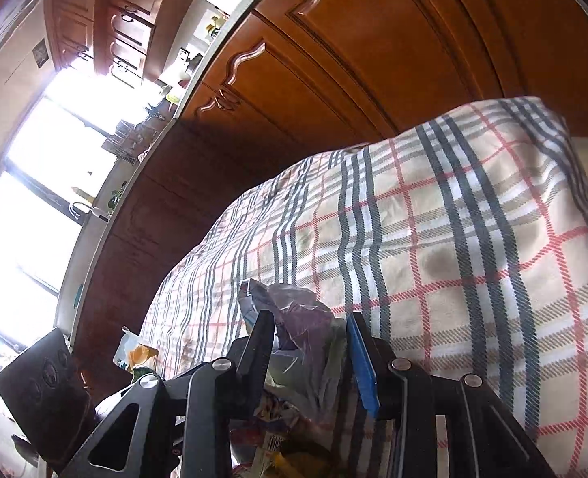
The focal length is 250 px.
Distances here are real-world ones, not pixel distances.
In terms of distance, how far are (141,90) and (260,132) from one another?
1343 mm

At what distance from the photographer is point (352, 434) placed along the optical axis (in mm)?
100

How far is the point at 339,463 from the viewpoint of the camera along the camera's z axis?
9.3 cm

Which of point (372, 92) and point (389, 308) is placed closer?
point (389, 308)

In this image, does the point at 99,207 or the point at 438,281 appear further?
the point at 99,207

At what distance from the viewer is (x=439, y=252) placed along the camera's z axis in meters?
0.114

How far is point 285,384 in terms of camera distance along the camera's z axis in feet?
0.353

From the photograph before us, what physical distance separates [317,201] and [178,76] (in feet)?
6.725

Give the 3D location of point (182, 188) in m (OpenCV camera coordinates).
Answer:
(-0.620, -0.282, 1.273)

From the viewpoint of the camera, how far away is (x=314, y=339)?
0.118 metres

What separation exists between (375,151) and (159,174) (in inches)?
51.79

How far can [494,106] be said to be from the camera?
122 millimetres

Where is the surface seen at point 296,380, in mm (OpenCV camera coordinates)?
(1, 69, 108)

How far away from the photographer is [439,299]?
10.3 cm

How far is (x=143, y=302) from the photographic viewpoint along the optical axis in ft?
3.857

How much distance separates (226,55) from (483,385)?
978 mm

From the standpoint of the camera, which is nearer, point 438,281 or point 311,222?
point 438,281

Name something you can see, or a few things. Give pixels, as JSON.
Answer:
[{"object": "bright window", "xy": [37, 177]}]
